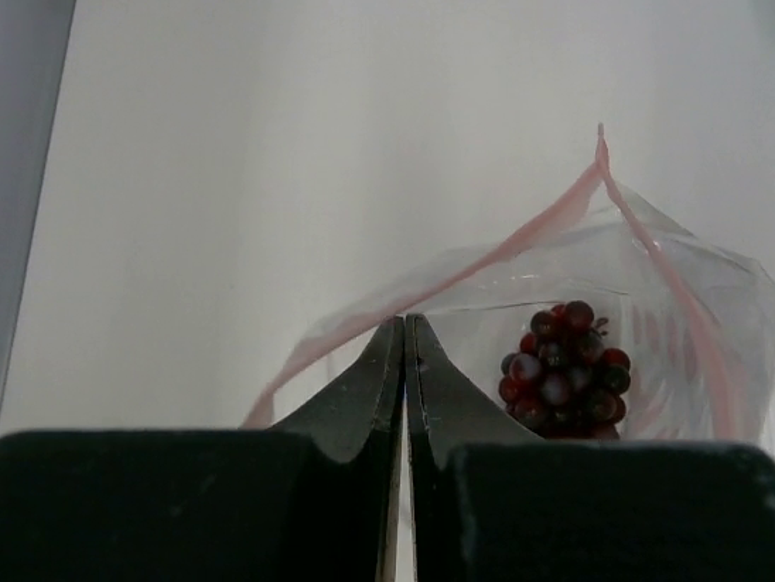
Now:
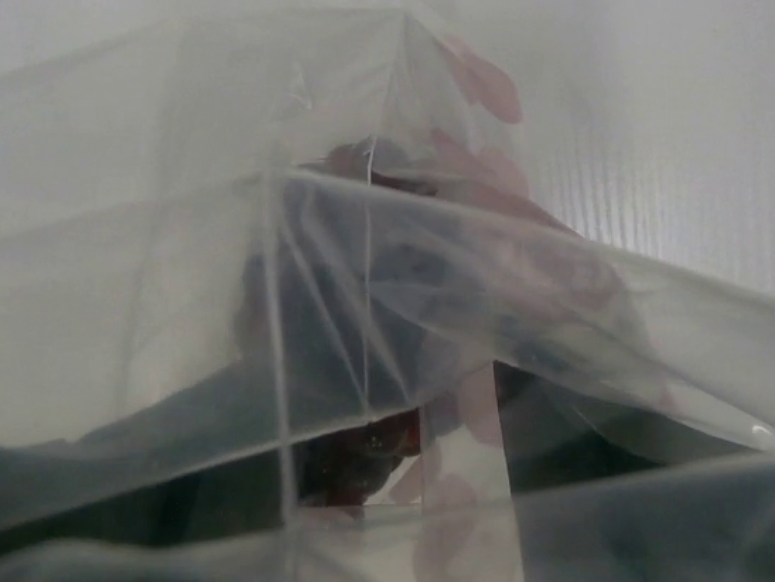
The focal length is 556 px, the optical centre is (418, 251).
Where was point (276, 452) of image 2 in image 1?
on the gripper
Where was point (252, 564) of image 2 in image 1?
on the gripper
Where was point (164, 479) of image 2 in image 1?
on the gripper
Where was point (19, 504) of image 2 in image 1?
on the gripper
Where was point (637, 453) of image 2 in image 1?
on the gripper
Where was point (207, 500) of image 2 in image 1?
on the gripper
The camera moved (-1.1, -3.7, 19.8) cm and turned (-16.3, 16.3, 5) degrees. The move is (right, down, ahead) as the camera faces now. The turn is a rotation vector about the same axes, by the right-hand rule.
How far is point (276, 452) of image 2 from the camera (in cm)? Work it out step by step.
In image 1: it moves with the camera, so can't triangulate
Depth by eye ≈ 10.0 cm
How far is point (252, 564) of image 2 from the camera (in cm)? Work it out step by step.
In image 1: it moves with the camera, so can't triangulate
Depth by eye ≈ 8.7 cm
